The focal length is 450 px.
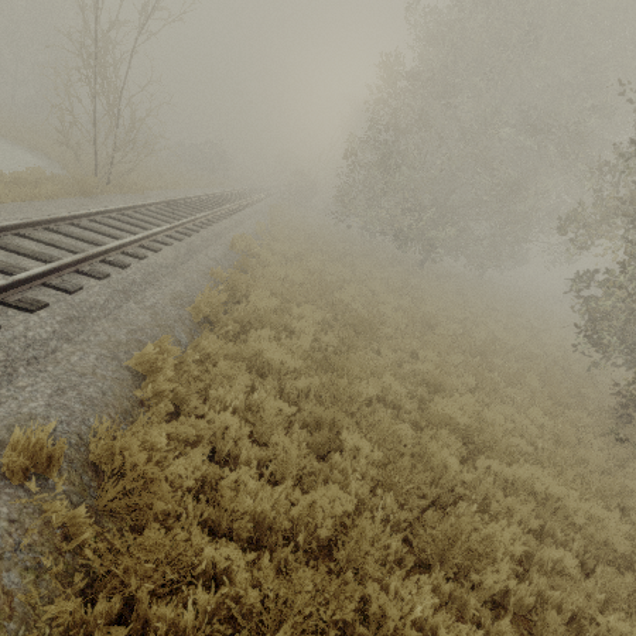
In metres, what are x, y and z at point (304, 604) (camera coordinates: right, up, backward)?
(-0.11, -2.29, -3.39)

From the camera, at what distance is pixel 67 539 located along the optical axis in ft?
10.5

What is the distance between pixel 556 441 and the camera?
8399mm

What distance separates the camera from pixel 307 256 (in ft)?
57.1

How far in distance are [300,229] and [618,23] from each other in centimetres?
1660

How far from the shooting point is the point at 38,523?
312 centimetres

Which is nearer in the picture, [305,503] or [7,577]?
[7,577]

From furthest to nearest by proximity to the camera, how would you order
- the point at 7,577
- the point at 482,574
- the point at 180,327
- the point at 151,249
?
the point at 151,249
the point at 180,327
the point at 482,574
the point at 7,577

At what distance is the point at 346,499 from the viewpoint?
4.70 m

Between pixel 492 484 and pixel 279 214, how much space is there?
79.5ft

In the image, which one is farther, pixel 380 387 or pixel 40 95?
pixel 40 95

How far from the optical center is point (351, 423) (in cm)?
606

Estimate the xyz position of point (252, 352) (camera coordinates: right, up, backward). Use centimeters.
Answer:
(-108, -58, -729)

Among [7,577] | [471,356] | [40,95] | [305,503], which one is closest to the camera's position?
[7,577]

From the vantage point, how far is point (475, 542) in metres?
4.56

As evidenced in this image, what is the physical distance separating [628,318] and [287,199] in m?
33.9

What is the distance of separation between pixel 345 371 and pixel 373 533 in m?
3.57

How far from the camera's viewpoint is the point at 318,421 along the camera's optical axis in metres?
6.10

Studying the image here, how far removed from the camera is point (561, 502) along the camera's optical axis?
633cm

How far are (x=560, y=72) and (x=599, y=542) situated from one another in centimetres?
2659

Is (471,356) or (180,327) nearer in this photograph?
(180,327)

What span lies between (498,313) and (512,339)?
527 centimetres

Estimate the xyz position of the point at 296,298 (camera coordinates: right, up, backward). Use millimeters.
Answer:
(-599, 460, -12031)
